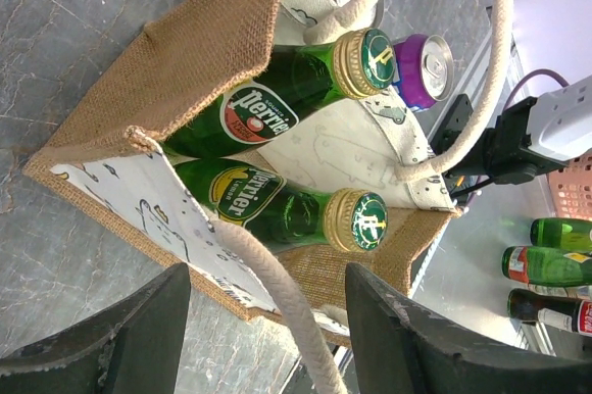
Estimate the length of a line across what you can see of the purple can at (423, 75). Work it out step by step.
Real size ≈ 6.0 cm
Edge pixels: (423, 35), (423, 109)
Size in pixels = 109 - 35 = 74 px
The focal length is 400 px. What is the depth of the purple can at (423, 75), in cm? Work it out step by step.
Depth = focal length · real size / size in pixels = 400 · 6.0 / 74 = 32.4 cm
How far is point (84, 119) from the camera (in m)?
0.248
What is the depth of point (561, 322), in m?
0.668
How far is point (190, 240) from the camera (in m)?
0.180
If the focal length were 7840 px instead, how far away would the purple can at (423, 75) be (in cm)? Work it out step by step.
Depth = focal length · real size / size in pixels = 7840 · 6.0 / 74 = 635.7 cm
